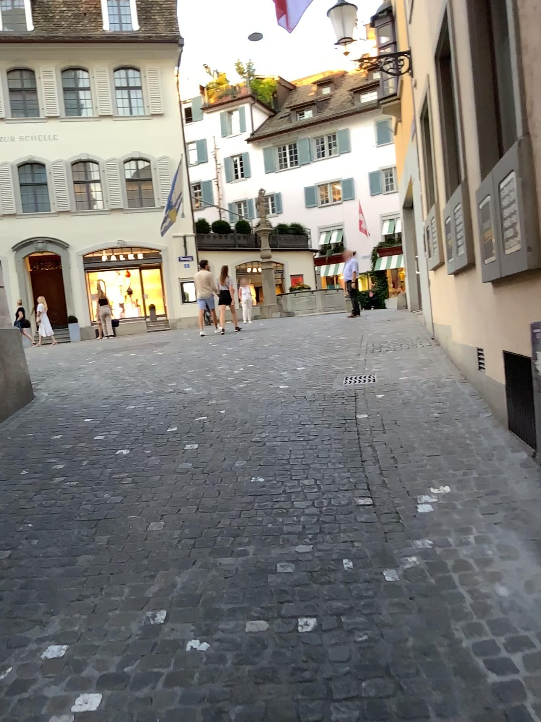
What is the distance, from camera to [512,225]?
365cm

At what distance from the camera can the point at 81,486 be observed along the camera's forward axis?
13.8 ft

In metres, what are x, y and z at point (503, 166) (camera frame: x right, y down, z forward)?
(1.39, -1.16, 3.67)

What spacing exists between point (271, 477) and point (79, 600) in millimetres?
1608

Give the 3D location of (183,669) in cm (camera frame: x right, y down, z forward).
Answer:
(-31, 110, 222)

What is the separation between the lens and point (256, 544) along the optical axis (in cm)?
318

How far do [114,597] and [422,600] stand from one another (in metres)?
1.34

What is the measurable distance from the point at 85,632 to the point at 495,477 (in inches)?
97.2

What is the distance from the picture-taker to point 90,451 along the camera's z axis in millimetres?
4961

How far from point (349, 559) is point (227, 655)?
86 centimetres

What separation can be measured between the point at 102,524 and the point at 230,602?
1235 millimetres

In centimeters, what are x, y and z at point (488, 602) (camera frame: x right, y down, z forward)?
(87, 97, 248)

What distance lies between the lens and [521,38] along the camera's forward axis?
3.23 m

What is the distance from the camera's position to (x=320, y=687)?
6.84 feet

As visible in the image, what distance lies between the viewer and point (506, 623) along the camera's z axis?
92.1 inches

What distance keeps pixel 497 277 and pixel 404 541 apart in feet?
6.44

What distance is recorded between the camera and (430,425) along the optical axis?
492cm

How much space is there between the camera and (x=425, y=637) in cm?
231
